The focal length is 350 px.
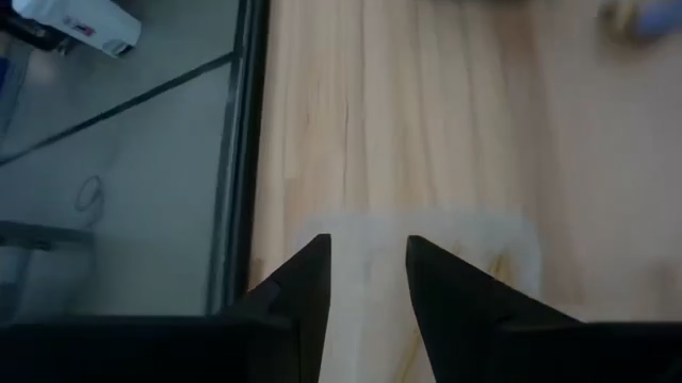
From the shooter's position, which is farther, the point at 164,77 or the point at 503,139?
the point at 164,77

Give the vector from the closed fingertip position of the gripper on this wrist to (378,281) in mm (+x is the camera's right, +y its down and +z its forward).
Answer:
(17, 47, 155)

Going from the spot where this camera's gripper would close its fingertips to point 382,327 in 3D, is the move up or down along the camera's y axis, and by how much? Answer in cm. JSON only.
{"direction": "down", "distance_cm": 7.8}

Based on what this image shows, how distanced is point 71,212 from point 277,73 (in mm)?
2600

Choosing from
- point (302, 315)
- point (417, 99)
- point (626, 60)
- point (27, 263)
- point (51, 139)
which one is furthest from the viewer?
point (51, 139)

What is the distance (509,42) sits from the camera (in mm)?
261

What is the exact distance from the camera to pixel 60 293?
2.096 metres

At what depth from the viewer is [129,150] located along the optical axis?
2126 mm

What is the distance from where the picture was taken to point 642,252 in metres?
0.191

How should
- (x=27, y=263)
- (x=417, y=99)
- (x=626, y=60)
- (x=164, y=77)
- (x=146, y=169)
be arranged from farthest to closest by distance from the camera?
(x=27, y=263) → (x=164, y=77) → (x=146, y=169) → (x=417, y=99) → (x=626, y=60)

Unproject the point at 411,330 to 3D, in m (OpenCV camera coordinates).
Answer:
(0.048, 0.096, 0.242)

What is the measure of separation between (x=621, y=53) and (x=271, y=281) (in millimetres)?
269

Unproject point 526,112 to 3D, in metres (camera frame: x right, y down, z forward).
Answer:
(0.129, -0.058, 0.241)

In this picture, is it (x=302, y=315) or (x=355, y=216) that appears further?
(x=355, y=216)

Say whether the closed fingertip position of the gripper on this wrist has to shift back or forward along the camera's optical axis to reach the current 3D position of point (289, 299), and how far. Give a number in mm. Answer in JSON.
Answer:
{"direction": "back", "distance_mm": 44}

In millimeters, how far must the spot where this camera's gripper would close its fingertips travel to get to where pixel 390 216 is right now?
166

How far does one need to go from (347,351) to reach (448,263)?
0.206 meters

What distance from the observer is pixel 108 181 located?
84.66 inches

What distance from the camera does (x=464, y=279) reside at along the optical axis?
75 mm

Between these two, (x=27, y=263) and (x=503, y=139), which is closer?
(x=503, y=139)

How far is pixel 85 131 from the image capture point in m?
2.514

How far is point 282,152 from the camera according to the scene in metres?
0.350

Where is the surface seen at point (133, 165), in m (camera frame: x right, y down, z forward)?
(-1.253, -0.176, 2.048)

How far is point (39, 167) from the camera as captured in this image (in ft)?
9.081

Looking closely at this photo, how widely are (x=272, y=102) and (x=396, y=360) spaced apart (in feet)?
0.924

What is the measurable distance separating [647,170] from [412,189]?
0.466 ft

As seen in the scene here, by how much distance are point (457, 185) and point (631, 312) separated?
122mm
